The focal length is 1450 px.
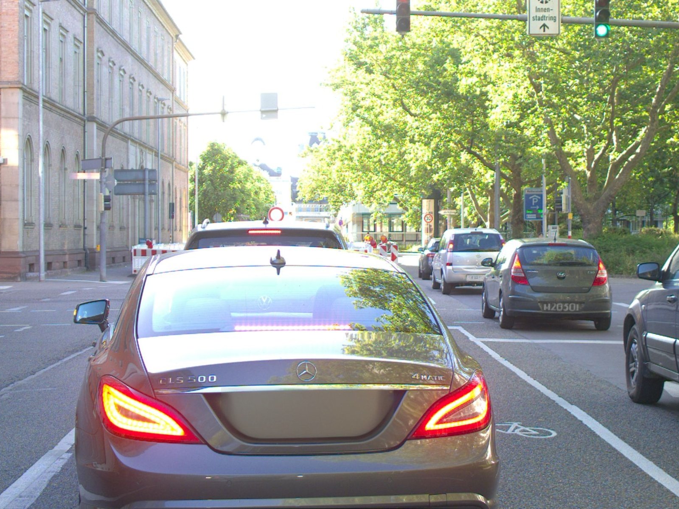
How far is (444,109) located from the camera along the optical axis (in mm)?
68487

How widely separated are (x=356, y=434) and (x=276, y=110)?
42.6 metres

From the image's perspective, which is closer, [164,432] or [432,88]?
[164,432]

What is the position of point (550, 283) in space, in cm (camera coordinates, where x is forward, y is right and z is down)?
(2267, 328, 44)

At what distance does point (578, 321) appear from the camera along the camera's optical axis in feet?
76.0

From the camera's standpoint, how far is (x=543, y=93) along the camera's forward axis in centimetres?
5233

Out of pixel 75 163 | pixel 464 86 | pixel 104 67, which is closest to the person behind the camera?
pixel 75 163

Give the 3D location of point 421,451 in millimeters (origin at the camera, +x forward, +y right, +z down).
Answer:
(5723, 323, 772)

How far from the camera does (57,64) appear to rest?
48919mm

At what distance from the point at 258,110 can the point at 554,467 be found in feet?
127

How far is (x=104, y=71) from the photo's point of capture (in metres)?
56.6

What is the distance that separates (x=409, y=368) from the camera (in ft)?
19.1

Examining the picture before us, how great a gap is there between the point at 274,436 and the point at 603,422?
21.9 feet

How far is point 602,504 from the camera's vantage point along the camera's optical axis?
8.28m

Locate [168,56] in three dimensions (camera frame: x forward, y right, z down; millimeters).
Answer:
(78618, -9239, -10670)

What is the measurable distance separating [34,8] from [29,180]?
5249 millimetres

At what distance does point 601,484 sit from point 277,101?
130ft

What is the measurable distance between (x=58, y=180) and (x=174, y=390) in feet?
148

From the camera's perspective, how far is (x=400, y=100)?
249 ft

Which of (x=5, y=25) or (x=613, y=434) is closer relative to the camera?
(x=613, y=434)

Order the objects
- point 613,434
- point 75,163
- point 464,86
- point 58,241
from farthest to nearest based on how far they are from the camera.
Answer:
point 464,86, point 75,163, point 58,241, point 613,434

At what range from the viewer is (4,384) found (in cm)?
1490

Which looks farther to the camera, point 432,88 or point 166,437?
point 432,88
